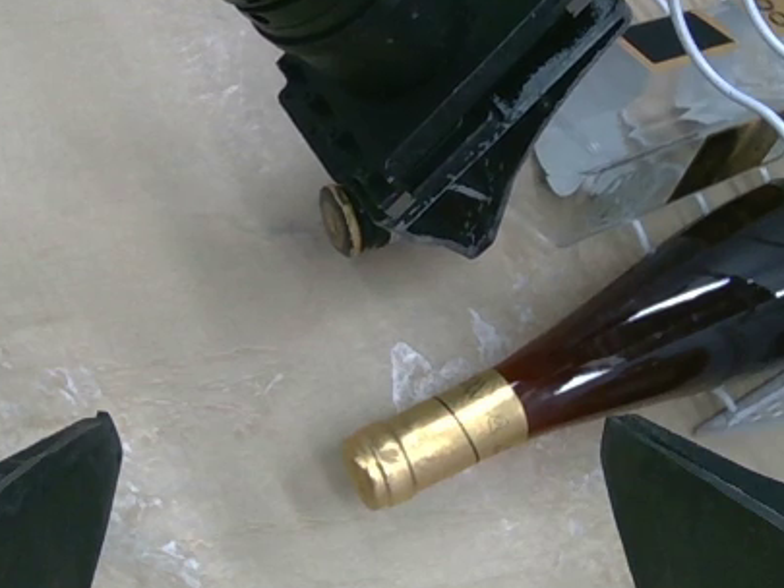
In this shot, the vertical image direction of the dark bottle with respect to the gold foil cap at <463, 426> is up.
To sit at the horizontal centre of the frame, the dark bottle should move left.
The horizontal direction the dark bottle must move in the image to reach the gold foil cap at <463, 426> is left.
